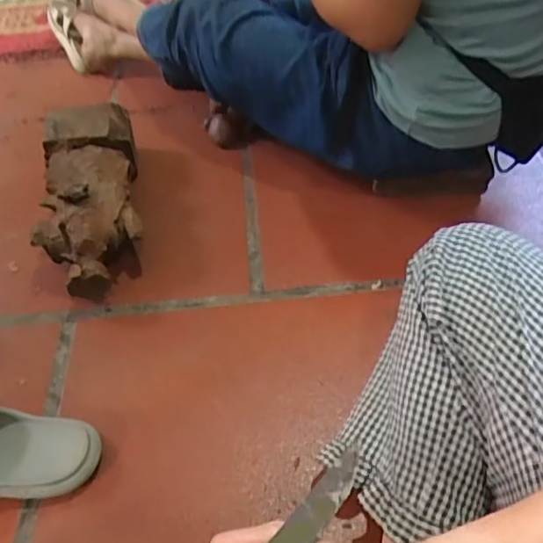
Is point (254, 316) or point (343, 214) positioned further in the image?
point (343, 214)

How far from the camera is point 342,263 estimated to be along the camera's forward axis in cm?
82.6

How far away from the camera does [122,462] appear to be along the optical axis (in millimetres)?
600

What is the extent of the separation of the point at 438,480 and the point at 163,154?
0.73m

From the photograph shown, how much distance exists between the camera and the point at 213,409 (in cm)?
63.6

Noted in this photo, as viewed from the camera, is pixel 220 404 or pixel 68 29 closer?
pixel 220 404

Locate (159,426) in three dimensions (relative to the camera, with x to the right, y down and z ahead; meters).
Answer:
(-0.128, 0.177, 0.624)

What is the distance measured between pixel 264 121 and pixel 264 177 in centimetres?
8.9

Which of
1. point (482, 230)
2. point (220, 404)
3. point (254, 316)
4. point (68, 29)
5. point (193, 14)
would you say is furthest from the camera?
point (68, 29)

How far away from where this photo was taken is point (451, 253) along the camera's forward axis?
20.53 inches

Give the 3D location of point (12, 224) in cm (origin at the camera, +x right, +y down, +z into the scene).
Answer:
(-41.2, -7.5, 87.1)

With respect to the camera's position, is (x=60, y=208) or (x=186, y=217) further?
(x=186, y=217)

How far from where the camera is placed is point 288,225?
0.85 m

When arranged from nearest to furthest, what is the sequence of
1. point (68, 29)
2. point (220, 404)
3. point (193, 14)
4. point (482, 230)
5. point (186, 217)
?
point (482, 230) < point (220, 404) < point (193, 14) < point (186, 217) < point (68, 29)

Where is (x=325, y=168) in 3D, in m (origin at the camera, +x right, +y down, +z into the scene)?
(0.087, -0.167, 0.885)

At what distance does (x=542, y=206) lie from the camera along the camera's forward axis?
868 mm

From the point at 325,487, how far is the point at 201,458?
0.867ft

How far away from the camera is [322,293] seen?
2.472 ft

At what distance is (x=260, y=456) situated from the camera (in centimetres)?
59.8

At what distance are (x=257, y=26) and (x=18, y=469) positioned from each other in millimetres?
666

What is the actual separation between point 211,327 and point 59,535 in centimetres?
28.7

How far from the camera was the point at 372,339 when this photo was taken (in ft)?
2.29

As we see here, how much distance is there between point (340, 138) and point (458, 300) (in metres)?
0.34
